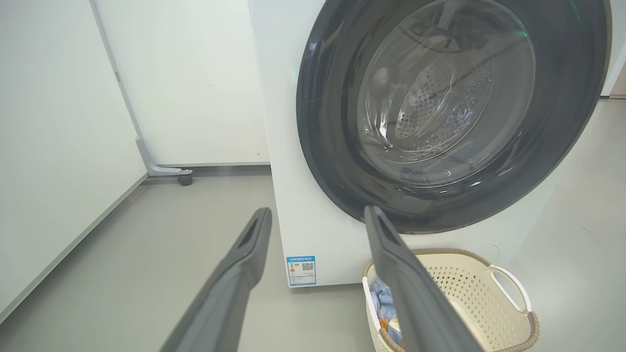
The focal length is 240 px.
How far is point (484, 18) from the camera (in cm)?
33.8
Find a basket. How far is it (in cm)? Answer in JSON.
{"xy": [503, 324], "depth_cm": 46.9}
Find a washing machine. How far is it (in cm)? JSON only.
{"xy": [431, 94], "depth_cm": 42.5}
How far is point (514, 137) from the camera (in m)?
0.42
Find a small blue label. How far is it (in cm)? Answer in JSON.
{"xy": [301, 264], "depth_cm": 57.3}
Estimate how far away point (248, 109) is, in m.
1.00
